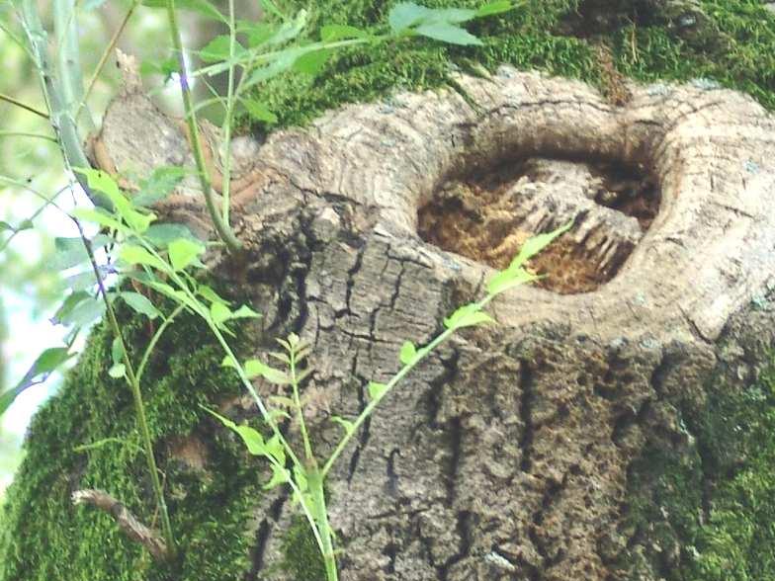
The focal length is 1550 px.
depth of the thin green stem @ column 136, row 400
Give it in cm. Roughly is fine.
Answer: Estimated at 78 centimeters.
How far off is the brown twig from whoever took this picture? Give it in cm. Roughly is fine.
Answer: Roughly 78 centimeters from the viewpoint.
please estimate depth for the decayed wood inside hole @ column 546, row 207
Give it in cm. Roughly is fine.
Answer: Roughly 95 centimeters.
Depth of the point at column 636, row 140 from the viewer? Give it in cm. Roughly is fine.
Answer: Roughly 98 centimeters.
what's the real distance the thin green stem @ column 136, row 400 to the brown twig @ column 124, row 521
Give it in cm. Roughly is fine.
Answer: About 6 centimeters.
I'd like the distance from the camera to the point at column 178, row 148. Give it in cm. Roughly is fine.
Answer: I'd say 91 centimeters.
